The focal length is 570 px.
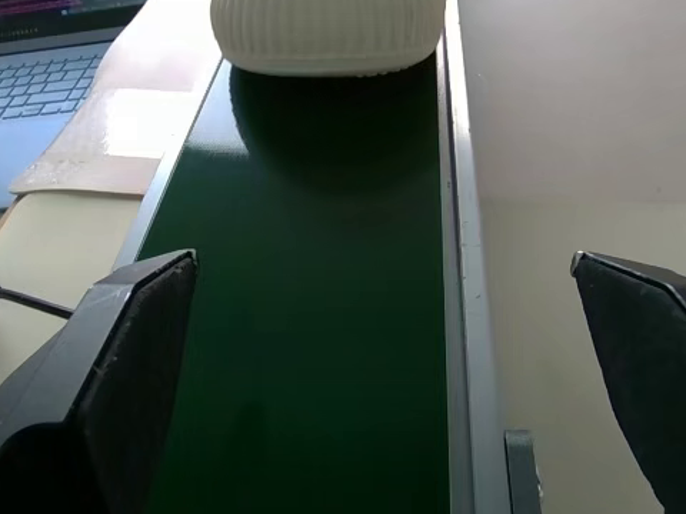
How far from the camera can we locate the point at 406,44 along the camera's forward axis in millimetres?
181

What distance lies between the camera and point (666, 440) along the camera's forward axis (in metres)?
0.07

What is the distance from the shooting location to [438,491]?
0.338ft

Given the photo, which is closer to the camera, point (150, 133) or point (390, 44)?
point (390, 44)

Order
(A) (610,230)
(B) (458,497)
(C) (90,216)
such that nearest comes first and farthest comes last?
(B) (458,497) < (A) (610,230) < (C) (90,216)

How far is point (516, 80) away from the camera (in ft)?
0.84

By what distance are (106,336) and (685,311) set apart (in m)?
0.07

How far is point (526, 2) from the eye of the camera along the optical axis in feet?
0.99

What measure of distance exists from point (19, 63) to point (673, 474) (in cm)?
55.9

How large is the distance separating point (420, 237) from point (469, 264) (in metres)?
0.01

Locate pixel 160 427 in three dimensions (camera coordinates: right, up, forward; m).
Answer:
(-0.026, -0.024, 0.080)

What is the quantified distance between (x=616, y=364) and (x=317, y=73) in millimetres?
135

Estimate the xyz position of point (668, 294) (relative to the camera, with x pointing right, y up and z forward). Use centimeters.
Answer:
(4.4, -0.5, 7.6)

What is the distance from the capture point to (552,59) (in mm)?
265

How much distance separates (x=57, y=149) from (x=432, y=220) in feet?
0.69

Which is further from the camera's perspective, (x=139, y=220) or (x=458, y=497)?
(x=139, y=220)

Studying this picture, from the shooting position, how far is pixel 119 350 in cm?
6.7

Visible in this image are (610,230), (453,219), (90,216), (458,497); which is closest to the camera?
(458,497)

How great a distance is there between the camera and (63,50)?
0.48 meters

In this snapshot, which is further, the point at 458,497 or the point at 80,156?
the point at 80,156

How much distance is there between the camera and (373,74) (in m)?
0.19

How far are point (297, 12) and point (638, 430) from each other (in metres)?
0.15

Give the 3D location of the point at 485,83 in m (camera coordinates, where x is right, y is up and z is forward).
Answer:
(0.066, 0.081, 0.259)
